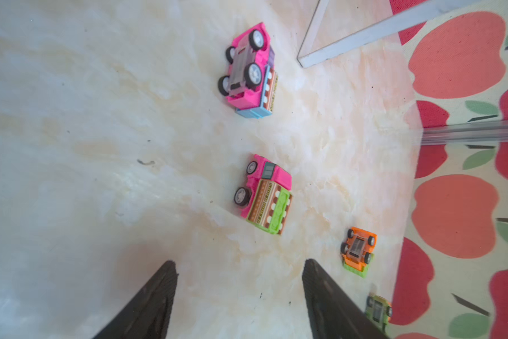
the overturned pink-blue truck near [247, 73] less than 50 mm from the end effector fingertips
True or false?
False.
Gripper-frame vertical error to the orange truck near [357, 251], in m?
Down 0.116 m.
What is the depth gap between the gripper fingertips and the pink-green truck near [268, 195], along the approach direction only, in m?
About 0.043 m.
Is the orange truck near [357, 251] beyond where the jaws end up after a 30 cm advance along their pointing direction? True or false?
False.
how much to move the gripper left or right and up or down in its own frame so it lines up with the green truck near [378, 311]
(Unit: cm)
Right 22.1 cm / down 24.2 cm.
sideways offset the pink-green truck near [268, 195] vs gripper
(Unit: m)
Right 0.020 m.
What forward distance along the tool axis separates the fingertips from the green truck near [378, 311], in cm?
About 11.0 cm.
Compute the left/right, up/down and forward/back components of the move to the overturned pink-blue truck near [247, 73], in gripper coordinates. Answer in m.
Right 0.005 m / up 0.082 m / forward 0.066 m.
